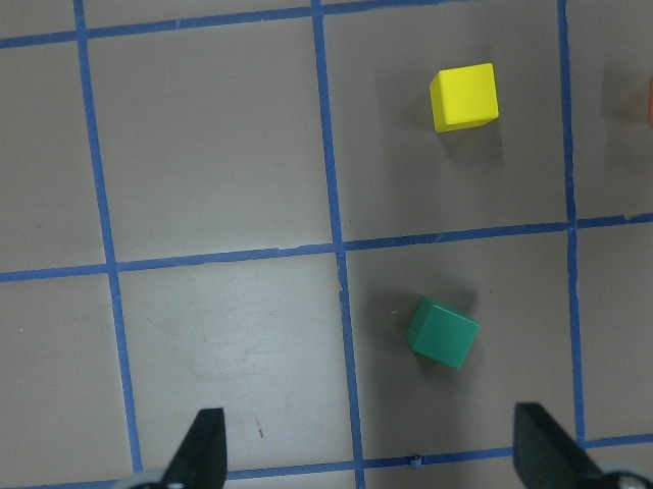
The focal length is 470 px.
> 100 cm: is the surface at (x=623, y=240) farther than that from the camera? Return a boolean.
false
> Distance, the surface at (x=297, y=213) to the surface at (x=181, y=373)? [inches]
8.3 in
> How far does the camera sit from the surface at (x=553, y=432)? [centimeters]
The camera is 12.4 cm from the surface at (x=553, y=432).
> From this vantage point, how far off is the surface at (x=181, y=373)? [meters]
It's roughly 0.506 m from the lens.
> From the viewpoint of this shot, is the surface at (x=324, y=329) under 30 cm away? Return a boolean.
false
